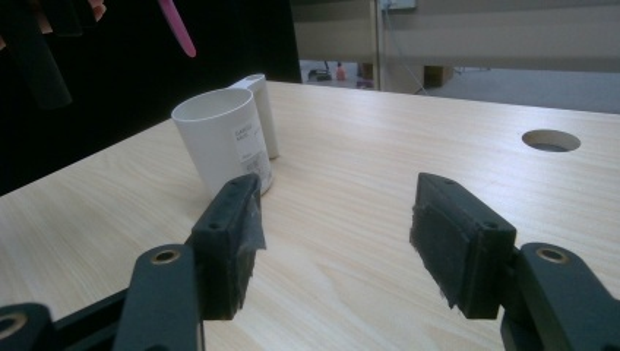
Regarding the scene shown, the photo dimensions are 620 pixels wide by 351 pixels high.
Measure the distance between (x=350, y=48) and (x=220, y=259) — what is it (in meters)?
1.87

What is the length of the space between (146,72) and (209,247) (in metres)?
0.97

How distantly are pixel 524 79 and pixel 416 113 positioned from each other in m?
2.18

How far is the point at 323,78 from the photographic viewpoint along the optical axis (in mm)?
2575

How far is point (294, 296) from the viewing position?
0.22 m

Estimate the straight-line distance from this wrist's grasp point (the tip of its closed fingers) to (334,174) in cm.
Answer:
22.5

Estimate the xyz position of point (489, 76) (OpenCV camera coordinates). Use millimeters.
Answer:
(1274, -699, 2240)

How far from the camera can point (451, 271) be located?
8.1 centimetres

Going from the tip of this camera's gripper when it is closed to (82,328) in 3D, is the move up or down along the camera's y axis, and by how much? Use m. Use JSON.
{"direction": "down", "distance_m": 0.023}

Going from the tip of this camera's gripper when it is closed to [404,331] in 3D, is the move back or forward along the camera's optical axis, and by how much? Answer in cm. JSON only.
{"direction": "forward", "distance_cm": 7.6}

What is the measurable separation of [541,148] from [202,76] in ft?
3.13

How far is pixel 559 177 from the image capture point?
27.7 centimetres

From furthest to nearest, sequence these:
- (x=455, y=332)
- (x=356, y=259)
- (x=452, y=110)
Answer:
(x=452, y=110)
(x=356, y=259)
(x=455, y=332)

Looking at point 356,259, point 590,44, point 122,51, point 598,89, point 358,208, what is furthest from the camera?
point 598,89

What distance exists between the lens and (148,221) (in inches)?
12.60

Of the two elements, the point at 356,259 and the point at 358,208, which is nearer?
the point at 356,259

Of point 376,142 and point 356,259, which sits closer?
point 356,259

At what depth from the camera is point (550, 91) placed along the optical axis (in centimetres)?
190.7

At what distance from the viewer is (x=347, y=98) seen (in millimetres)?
512

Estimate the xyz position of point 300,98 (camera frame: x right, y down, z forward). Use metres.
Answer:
(-0.015, -0.131, 0.545)

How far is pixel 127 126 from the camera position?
0.87 metres

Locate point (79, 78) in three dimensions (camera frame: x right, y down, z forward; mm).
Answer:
(-558, -236, 765)

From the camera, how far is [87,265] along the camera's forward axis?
28.0 centimetres

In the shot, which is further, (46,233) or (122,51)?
(122,51)

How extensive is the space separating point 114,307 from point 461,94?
7.659 ft

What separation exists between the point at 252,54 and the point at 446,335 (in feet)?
3.85

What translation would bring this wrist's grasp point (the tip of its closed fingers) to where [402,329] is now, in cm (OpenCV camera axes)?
(4.7, 8.6, 7.6)
